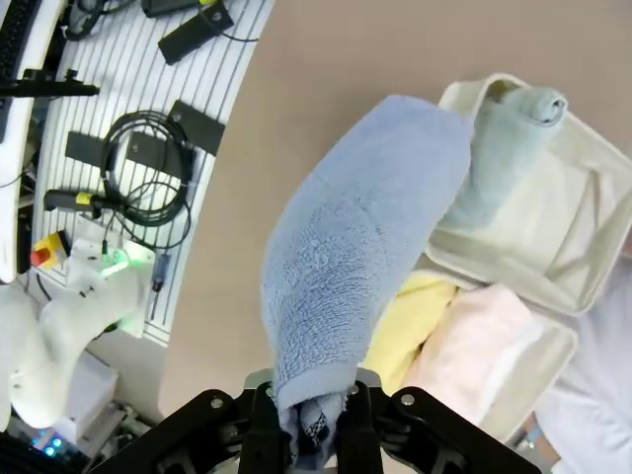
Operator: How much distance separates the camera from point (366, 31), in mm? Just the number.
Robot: 423
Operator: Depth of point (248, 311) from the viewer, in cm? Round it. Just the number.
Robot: 57
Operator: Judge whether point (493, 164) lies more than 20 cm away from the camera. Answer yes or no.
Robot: yes
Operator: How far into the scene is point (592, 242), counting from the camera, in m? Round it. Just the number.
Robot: 0.42
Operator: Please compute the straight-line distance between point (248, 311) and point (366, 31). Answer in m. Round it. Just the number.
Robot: 0.46
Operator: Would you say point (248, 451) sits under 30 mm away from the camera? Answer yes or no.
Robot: no
